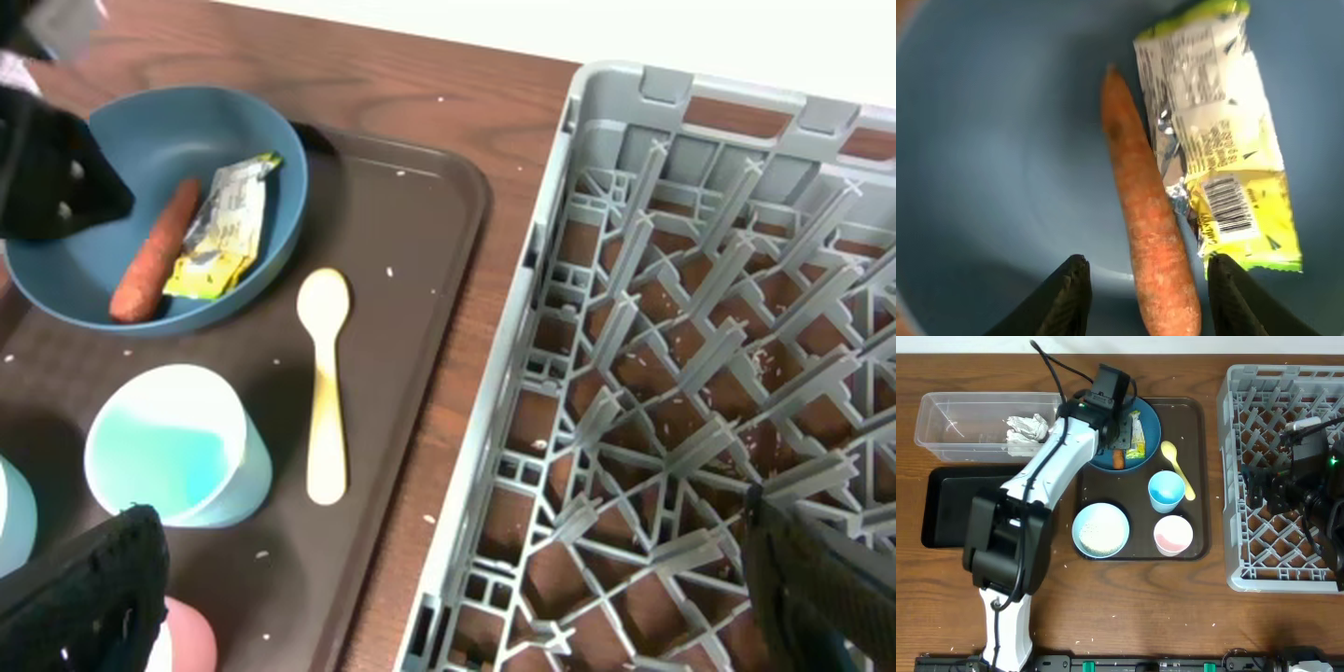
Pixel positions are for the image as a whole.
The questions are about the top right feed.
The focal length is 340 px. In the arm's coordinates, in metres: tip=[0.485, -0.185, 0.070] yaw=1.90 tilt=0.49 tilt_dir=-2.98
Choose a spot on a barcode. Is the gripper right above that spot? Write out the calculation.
Barcode: pixel (1232, 204)
Spot straight below the gripper: (1134, 235)
Offset right in the picture ~ 0.042 m
Offset up in the picture ~ 0.013 m
Picture right, in the arm's axes = (cos(yaw), sin(yaw)) = (cos(1.90), sin(1.90)) = (-0.323, 0.946)
Picture up, in the arm's axes = (-sin(yaw), cos(yaw)) = (-0.946, -0.323)
Move = offset right * picture right + offset up * picture up = 0.042 * (-0.323, 0.946) + 0.013 * (-0.946, -0.323) = (-0.026, 0.036) m
Goal = tip + move = (0.485, -0.185) + (-0.026, 0.036) = (0.459, -0.149) m
Distance to move = sqrt((-0.026)**2 + 0.036**2) = 0.044 m
Lined up (within 0.02 m)? 0.044 >= 0.02, so no
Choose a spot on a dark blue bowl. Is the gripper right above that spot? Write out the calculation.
Dark blue bowl: pixel (979, 174)
Spot straight below the gripper: (1134, 235)
Offset right in the picture ~ -0.070 m
Offset up in the picture ~ 0.025 m
Picture right, in the arm's axes = (cos(yaw), sin(yaw)) = (cos(1.90), sin(1.90)) = (-0.323, 0.946)
Picture up, in the arm's axes = (-sin(yaw), cos(yaw)) = (-0.946, -0.323)
Move = offset right * picture right + offset up * picture up = -0.070 * (-0.323, 0.946) + 0.025 * (-0.946, -0.323) = (-0.001, -0.074) m
Goal = tip + move = (0.485, -0.185) + (-0.001, -0.074) = (0.484, -0.259) m
Distance to move = sqrt((-0.001)**2 + (-0.074)**2) = 0.074 m
Lined up (within 0.02 m)? 0.074 >= 0.02, so no
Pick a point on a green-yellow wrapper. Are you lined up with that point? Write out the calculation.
Green-yellow wrapper: pixel (1219, 131)
Spot straight below the gripper: (1134, 235)
Offset right in the picture ~ 0.039 m
Offset up in the picture ~ 0.045 m
Picture right, in the arm's axes = (cos(yaw), sin(yaw)) = (cos(1.90), sin(1.90)) = (-0.323, 0.946)
Picture up, in the arm's axes = (-sin(yaw), cos(yaw)) = (-0.946, -0.323)
Move = offset right * picture right + offset up * picture up = 0.039 * (-0.323, 0.946) + 0.045 * (-0.946, -0.323) = (-0.055, 0.022) m
Goal = tip + move = (0.485, -0.185) + (-0.055, 0.022) = (0.430, -0.163) m
Distance to move = sqrt((-0.055)**2 + 0.022**2) = 0.059 m
Lined up (within 0.02 m)? 0.059 >= 0.02, so no
